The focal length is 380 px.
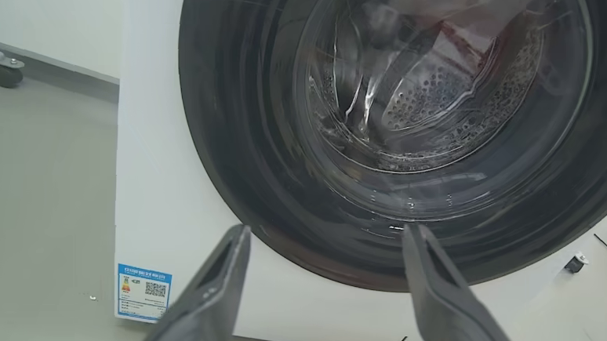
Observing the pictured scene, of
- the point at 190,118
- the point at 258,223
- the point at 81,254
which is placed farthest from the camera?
the point at 81,254

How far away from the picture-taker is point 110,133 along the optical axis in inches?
41.16

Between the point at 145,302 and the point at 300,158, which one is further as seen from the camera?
the point at 145,302

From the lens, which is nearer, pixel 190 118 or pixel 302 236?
pixel 190 118

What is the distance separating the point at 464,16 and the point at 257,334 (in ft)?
1.606

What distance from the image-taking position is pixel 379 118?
1.438 ft

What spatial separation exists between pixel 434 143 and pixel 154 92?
306 millimetres

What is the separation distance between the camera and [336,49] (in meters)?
0.383

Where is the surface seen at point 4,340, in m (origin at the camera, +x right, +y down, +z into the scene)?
(-0.418, 0.235, 0.511)

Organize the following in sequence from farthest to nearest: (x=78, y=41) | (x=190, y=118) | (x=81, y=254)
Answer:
1. (x=78, y=41)
2. (x=81, y=254)
3. (x=190, y=118)

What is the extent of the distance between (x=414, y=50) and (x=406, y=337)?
0.411 metres

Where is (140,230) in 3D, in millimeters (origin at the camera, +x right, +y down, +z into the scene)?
(-197, 73, 467)

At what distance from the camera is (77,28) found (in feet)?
3.658

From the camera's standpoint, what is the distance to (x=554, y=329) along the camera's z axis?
94.6cm

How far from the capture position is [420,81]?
41.7cm

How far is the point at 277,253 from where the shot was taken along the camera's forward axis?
0.471m

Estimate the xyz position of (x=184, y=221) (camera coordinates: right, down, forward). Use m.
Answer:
(-0.140, 0.062, 0.458)

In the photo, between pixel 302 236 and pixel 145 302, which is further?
pixel 145 302

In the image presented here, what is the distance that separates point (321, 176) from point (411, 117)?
0.400 feet

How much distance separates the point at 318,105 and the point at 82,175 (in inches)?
26.85

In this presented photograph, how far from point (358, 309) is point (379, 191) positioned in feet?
0.620

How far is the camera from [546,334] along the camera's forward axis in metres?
0.913

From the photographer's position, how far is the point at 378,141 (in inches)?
17.70
